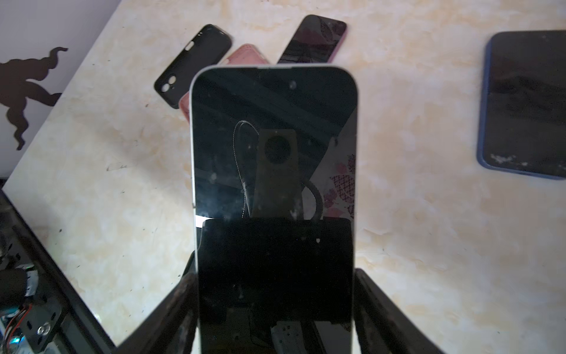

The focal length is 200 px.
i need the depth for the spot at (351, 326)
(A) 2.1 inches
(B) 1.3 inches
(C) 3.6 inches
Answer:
(C)
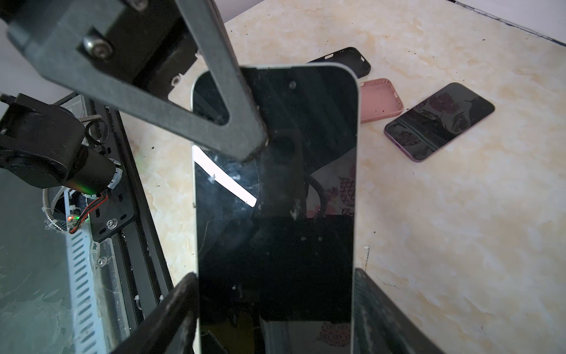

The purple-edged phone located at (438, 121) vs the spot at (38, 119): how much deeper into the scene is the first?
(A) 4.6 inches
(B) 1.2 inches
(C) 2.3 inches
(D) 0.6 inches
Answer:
(C)
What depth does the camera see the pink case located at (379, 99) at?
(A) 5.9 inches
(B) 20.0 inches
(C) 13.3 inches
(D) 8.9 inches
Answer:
(C)
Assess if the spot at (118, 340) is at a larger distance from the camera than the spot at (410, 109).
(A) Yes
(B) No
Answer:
(B)
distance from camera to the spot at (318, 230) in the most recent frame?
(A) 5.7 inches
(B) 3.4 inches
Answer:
(B)
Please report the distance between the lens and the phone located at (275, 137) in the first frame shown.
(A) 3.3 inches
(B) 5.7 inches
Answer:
(A)
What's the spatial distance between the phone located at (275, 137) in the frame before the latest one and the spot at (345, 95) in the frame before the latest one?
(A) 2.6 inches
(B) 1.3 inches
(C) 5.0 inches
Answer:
(B)
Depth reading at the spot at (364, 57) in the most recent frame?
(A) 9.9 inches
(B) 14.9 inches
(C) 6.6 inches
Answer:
(B)
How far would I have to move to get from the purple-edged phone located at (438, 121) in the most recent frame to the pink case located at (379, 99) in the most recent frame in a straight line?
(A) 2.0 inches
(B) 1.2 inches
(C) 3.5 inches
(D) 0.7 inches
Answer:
(C)
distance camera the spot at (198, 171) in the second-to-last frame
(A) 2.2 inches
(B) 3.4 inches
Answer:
(B)
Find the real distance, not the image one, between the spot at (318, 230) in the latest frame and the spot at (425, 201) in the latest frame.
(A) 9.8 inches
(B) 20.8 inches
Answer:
(A)
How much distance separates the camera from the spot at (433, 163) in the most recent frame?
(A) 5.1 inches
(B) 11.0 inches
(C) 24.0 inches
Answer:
(B)
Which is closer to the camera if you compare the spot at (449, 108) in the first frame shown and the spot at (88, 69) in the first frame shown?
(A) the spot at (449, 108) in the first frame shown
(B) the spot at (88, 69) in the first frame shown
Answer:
(A)
